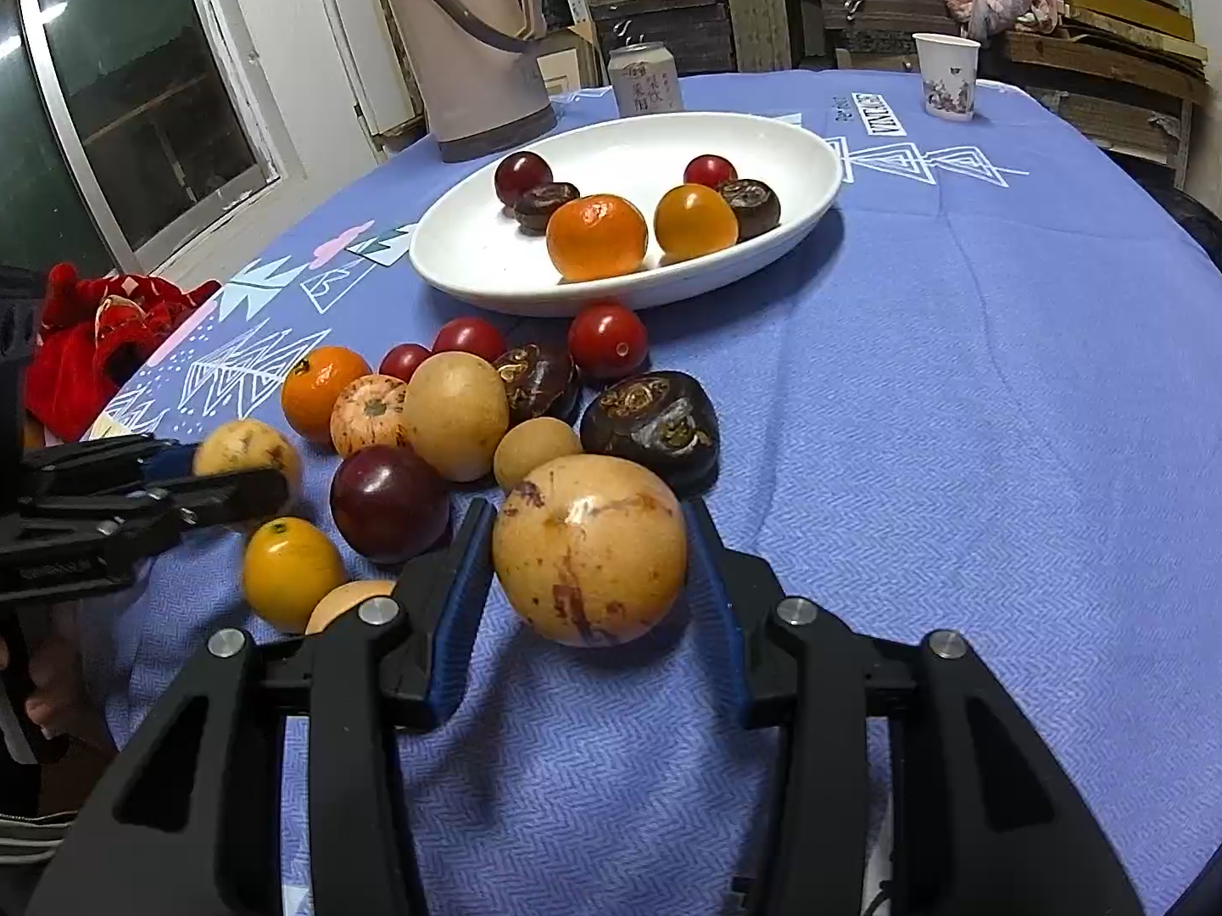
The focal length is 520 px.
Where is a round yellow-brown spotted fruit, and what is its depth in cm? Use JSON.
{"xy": [591, 538], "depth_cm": 9.6}
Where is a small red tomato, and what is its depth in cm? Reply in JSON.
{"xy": [610, 343], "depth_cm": 19.0}
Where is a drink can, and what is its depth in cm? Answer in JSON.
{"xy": [643, 72], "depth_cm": 41.6}
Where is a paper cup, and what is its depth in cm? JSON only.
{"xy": [949, 60], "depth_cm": 32.4}
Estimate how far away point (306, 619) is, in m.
0.12
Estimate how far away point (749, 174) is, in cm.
31.2
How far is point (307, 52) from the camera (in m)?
1.18
